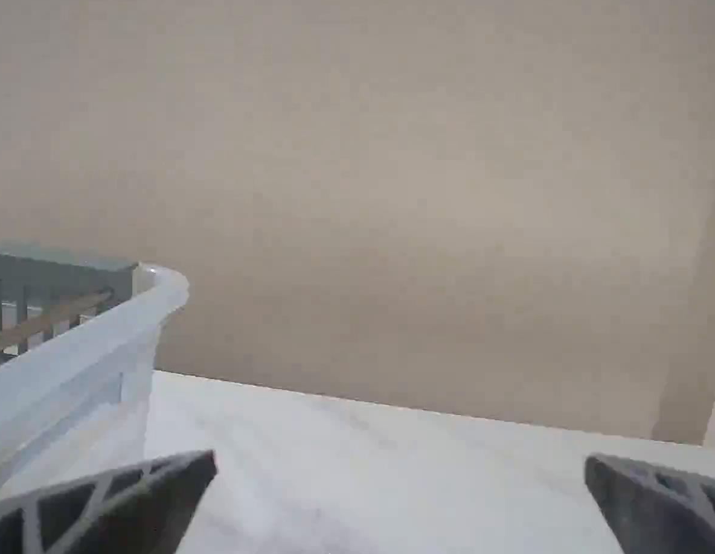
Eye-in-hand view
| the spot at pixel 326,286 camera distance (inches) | 40.5 |
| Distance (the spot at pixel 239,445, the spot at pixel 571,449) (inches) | 16.4 |
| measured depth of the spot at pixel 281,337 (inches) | 41.4 |
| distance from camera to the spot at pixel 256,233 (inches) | 39.9 |
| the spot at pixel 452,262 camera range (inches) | 39.8 |
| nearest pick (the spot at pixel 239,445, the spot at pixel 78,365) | spot at pixel 78,365 |
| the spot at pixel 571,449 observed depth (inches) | 28.6 |
